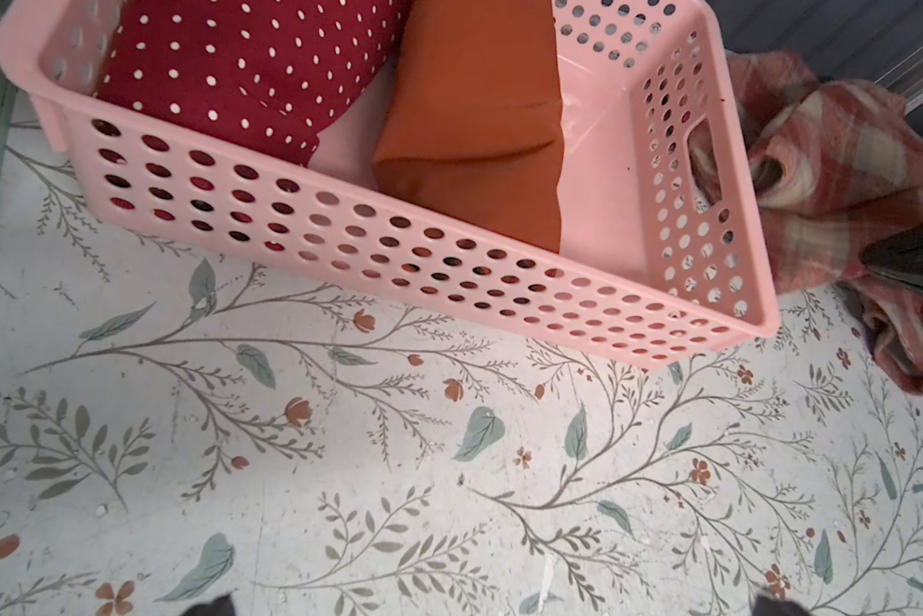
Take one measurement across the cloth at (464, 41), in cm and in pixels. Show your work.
Real size: about 8.6 cm
Edge pixels: (402, 40), (555, 44)
Size in the image = sqrt((555 - 402)^2 + (44 - 40)^2) = 153 px
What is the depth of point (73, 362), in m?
0.212
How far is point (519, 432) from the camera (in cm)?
28.8
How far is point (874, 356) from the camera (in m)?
0.466
